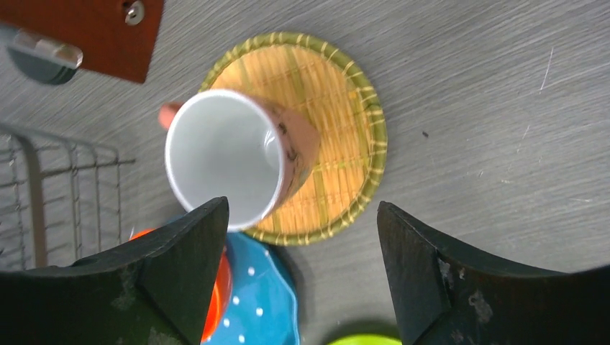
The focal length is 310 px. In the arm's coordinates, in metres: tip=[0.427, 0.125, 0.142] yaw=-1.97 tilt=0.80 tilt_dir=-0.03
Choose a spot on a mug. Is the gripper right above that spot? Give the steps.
Mug: pixel (230, 161)
Going straight down, the gripper lands at: (351, 175)
Gap right in the picture: about -0.077 m
Gap up in the picture: about 0.014 m
Picture right, in the arm's axes = (cos(yaw), sin(yaw)) = (cos(-1.97), sin(-1.97)) = (-0.389, -0.921)
Picture up, in the arm's axes = (-sin(yaw), cos(yaw)) = (0.921, -0.389)
Move = gap right * picture right + gap up * picture up = -0.077 * (-0.389, -0.921) + 0.014 * (0.921, -0.389) = (0.043, 0.065) m
Goal = tip + move = (0.427, 0.125) + (0.043, 0.065) = (0.470, 0.190) m
Distance to move = sqrt(0.043^2 + 0.065^2) = 0.078 m
Lined up (within 0.02 m)? 0.078 >= 0.02, so no
